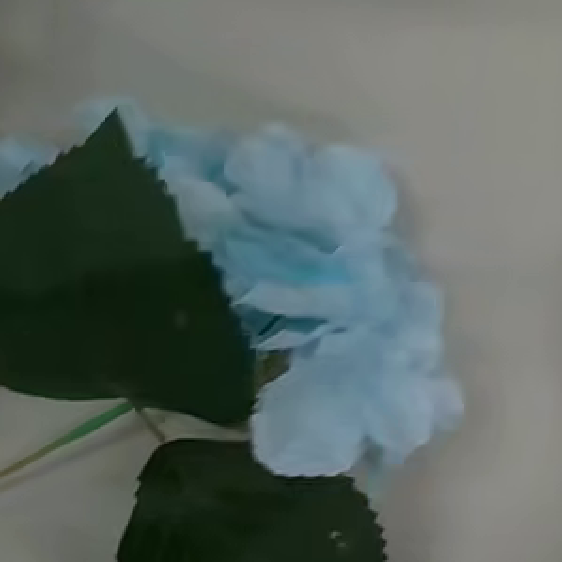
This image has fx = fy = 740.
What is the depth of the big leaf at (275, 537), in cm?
24.1
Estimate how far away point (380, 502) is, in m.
0.29
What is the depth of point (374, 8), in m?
0.23
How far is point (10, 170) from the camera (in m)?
0.20
